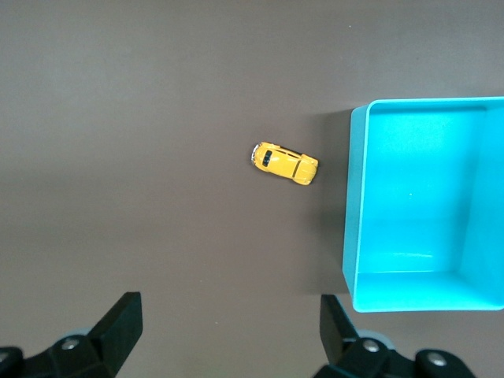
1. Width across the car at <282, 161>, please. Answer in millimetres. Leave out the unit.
43
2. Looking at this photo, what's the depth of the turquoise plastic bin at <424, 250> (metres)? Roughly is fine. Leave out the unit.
0.55
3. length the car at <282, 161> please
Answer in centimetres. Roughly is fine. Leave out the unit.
11
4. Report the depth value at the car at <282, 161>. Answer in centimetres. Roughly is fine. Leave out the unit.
48
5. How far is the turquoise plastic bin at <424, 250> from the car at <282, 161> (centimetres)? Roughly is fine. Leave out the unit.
32
